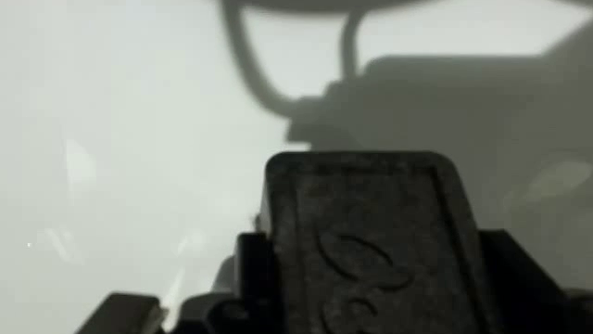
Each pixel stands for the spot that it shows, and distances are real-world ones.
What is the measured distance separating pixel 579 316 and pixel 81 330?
89mm

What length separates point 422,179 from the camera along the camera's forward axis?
0.170m

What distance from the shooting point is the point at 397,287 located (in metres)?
0.145

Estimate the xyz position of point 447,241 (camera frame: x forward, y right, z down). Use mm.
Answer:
(157, 34, 17)

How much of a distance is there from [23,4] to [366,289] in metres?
0.252

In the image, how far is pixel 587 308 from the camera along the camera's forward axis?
0.421ft

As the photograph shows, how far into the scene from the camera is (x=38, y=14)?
0.321m

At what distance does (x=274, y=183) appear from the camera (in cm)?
16.4

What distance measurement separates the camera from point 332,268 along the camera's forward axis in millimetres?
146

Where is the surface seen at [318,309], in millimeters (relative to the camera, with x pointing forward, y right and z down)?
(138, 4, 29)

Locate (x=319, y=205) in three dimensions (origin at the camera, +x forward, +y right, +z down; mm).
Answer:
(159, 5, 9)

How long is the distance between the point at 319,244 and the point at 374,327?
0.077ft

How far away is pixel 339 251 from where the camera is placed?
0.149m

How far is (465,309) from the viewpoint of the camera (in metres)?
0.143

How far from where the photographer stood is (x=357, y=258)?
0.488 feet
